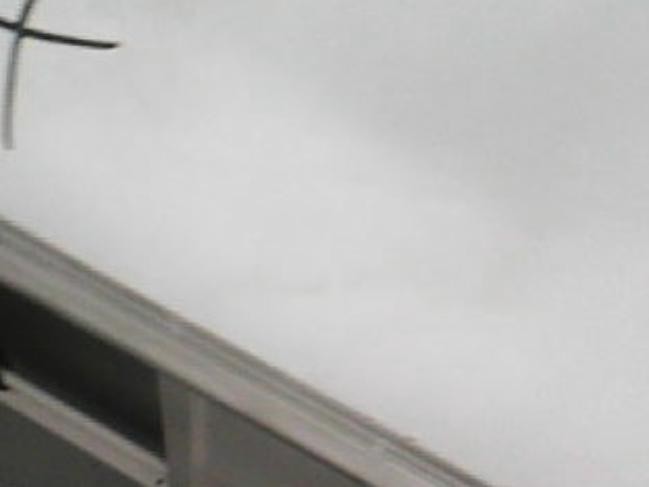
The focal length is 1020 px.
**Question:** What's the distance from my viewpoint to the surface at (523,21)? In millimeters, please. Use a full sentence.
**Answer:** The range from the camera to the surface at (523,21) is 255 millimeters.

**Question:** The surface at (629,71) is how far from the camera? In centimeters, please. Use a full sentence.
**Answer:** The surface at (629,71) is at a depth of 25.1 centimeters.

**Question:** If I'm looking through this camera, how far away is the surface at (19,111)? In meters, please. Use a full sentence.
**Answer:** Looking through the camera, the surface at (19,111) is about 0.307 meters away.

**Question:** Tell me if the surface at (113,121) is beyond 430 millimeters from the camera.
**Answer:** no

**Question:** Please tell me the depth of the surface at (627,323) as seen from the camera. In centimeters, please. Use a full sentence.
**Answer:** From the lens, the surface at (627,323) is about 27.2 centimeters away.

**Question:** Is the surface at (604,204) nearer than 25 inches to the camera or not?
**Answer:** yes

